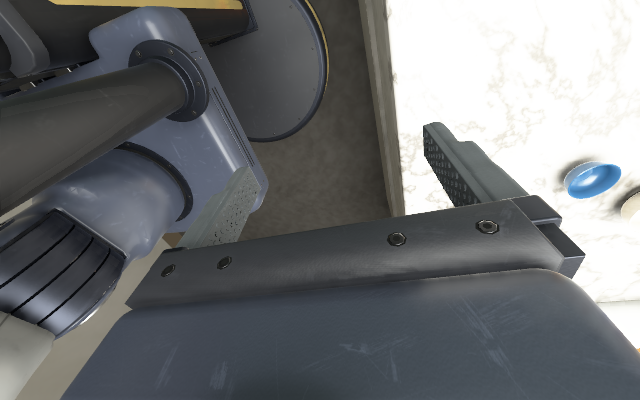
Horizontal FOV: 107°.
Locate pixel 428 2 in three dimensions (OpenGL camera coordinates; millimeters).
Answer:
(153, 278, -334)

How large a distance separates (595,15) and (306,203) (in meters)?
1.365

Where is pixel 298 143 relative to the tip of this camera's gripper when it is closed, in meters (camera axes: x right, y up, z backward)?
(-0.127, 0.288, -1.161)

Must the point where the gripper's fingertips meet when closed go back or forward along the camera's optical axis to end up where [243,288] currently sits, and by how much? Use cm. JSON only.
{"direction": "back", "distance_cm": 9.2}

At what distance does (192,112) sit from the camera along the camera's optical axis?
0.298m

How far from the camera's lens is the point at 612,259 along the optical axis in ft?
2.055

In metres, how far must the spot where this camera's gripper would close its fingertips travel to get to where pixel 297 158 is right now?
1.246

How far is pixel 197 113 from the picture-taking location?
11.84 inches

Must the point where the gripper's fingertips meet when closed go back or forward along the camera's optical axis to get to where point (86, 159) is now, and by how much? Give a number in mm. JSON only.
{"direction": "forward", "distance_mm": 19}

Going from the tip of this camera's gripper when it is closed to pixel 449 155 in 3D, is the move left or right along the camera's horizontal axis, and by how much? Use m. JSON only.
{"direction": "right", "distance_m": 0.049}

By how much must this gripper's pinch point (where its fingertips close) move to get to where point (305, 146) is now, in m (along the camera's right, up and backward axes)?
(-0.089, 0.273, -1.169)

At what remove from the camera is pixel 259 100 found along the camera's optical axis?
0.935m

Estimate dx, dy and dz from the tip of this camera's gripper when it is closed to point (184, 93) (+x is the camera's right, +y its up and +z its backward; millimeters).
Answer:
(-164, 97, -119)

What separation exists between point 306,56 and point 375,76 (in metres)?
0.263

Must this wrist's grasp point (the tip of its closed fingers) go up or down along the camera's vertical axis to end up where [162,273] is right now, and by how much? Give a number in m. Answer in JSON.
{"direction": "down", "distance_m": 0.049}

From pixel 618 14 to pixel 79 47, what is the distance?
2.277 feet

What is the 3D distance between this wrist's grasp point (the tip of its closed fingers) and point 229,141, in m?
0.243

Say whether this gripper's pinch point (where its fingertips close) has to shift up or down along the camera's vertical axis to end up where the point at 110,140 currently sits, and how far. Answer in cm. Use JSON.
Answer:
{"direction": "up", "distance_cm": 2.1}

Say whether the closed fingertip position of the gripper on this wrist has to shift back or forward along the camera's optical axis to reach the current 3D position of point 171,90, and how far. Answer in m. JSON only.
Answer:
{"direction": "forward", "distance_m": 0.097}

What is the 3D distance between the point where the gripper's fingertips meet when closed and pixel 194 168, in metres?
0.289
